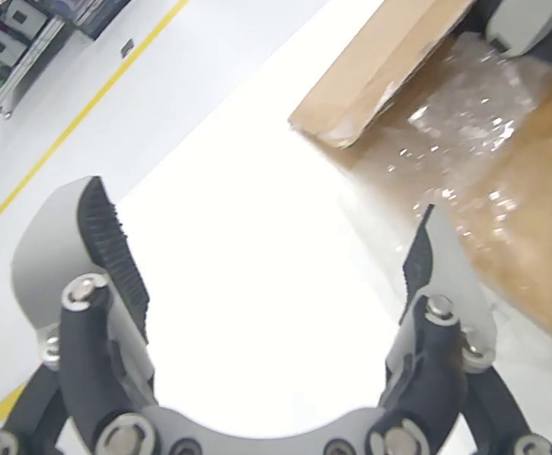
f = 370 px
The extra depth of the spot at pixel 147,60 over the spot at pixel 254,246 is 165.4 cm.
Comparing the spot at pixel 148,106 and the spot at pixel 333,306, the more distant object is the spot at pixel 148,106.
Depth-wise, of the spot at pixel 511,322 and the spot at pixel 268,362, the nearer is the spot at pixel 511,322.
The camera sees the spot at pixel 233,189 at a depth of 51.3 cm.
Straight-line distance, the spot at pixel 511,322 to the spot at pixel 254,246: 27.8 cm.
From the spot at pixel 333,306 to the spot at pixel 147,60 it is 222.0 cm.
Measured point to point, the spot at pixel 148,106 and the spot at pixel 233,189 are 168.2 cm apart.
